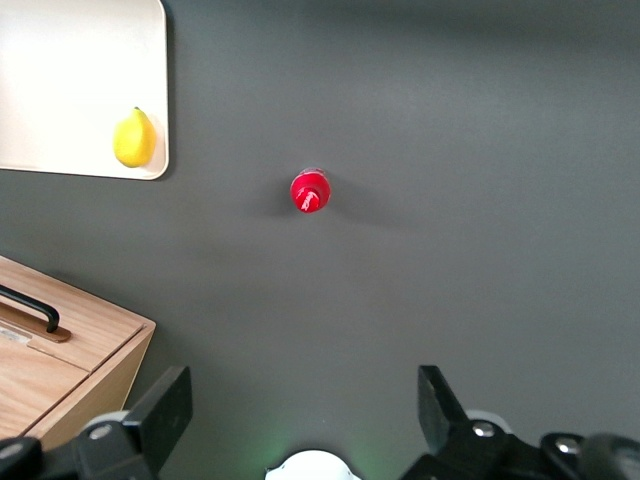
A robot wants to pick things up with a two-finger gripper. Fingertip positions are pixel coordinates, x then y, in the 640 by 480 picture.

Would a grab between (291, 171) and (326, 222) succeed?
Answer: Yes

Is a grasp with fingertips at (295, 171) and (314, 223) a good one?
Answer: Yes

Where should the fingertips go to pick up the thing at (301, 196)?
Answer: [[282, 177], [338, 214]]

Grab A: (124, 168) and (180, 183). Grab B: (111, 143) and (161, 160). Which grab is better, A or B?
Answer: B

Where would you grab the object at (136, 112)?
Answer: [[124, 114], [158, 163]]

